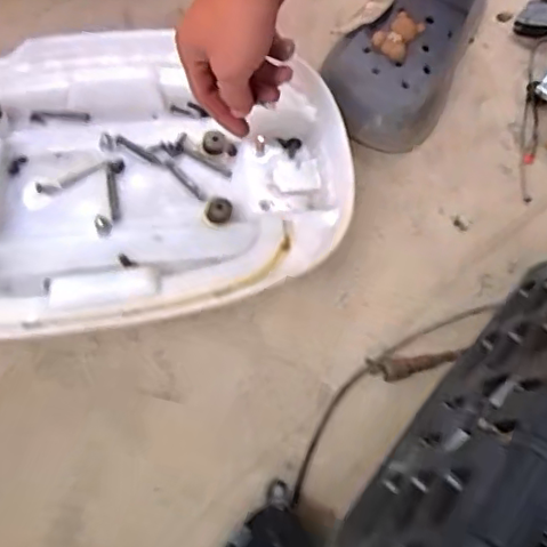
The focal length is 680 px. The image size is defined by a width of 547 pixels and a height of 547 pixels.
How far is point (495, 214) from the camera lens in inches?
21.90

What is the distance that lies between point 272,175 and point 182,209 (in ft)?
0.257

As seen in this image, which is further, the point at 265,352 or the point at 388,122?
the point at 388,122

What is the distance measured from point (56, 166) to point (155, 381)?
19.4 centimetres

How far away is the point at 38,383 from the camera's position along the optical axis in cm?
47.9

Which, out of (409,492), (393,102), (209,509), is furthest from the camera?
(393,102)

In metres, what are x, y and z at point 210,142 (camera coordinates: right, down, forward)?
(-0.051, -0.109, 0.549)

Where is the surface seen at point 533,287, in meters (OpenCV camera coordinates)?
(0.151, 0.007, 0.390)

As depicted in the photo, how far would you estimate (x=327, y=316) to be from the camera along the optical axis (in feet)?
1.667

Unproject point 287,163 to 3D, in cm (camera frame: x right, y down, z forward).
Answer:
(1.2, -9.3, 55.7)

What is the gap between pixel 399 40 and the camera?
559mm

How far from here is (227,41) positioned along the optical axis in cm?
40.7

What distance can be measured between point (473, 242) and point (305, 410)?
0.193 metres

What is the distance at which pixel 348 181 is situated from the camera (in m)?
0.503

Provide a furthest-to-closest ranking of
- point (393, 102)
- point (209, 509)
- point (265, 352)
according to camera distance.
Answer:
point (393, 102)
point (265, 352)
point (209, 509)

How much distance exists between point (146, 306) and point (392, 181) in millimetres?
241

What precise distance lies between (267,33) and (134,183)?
0.181 meters

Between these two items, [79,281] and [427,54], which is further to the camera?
[427,54]

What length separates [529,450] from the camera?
0.269 m

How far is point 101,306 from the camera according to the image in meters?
0.471

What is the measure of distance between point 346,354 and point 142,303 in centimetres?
14.7

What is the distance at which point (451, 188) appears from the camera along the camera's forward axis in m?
0.566

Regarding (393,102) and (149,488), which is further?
(393,102)
